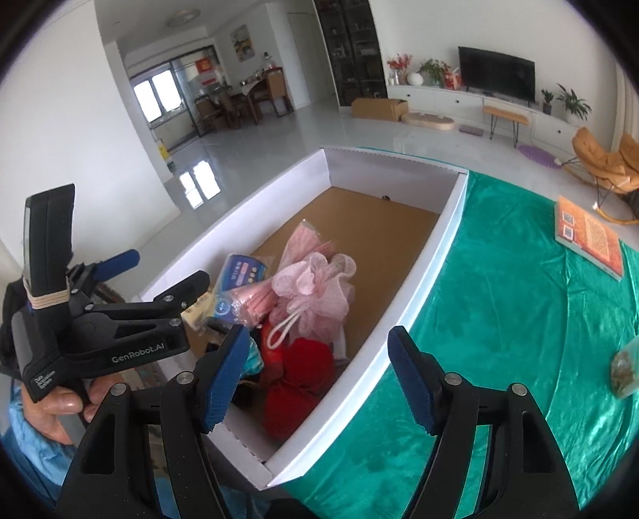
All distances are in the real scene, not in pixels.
Question: Tell me how far it is between the spot at (355, 158) and the spot at (146, 125).
Answer: Approx. 3.12 m

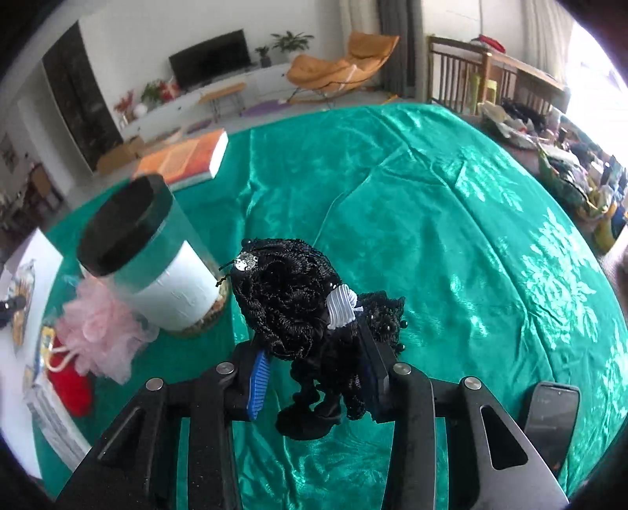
Question: Tell me how far it is between the spot at (448, 304) and the spot at (275, 105).
Answer: Approx. 2.43 m

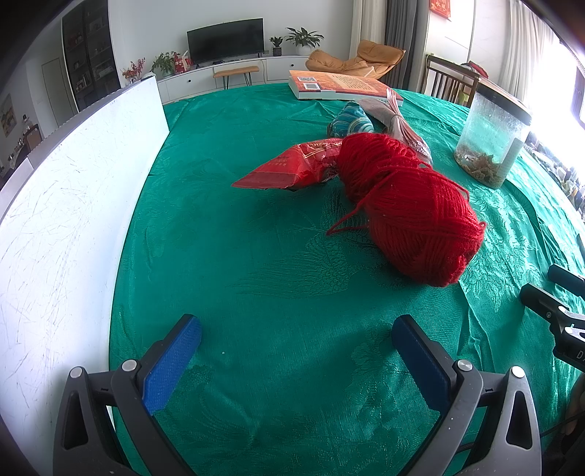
Question: Tell me how far it is between the spot at (381, 93) and the spot at (282, 364).
Answer: Approx. 0.44 m

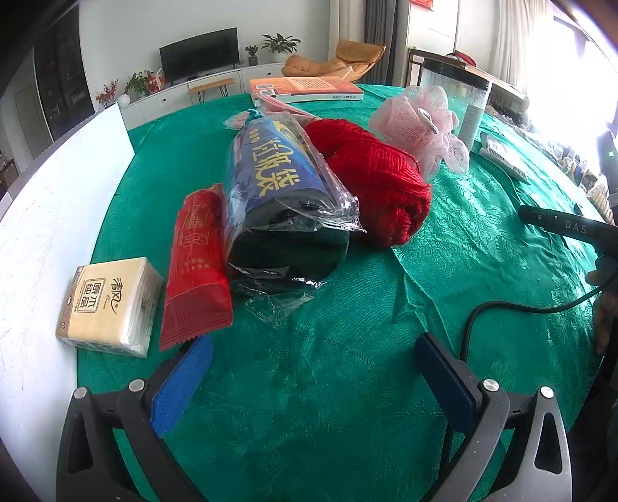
Question: Tell me how far it is between the spot at (420, 431) and the spot at (299, 465).
Answer: Approx. 0.06 m

